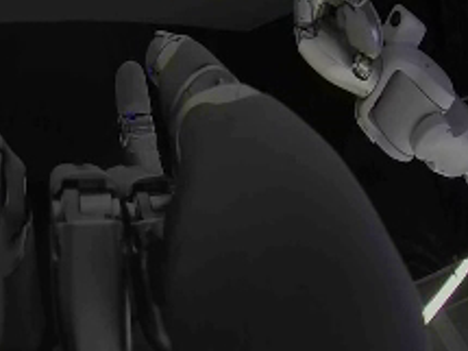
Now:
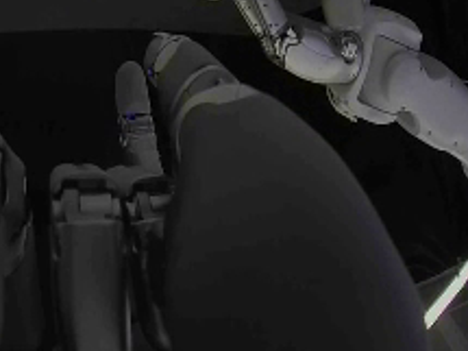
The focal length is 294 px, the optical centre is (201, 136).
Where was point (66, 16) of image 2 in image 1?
[60, 7]
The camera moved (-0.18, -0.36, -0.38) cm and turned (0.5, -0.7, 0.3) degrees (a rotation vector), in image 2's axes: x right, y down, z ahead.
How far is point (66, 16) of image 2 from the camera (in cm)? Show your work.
Match in image 1: (60, 7)
Lens distortion: too large to triangulate
Depth ≈ 29.4 cm
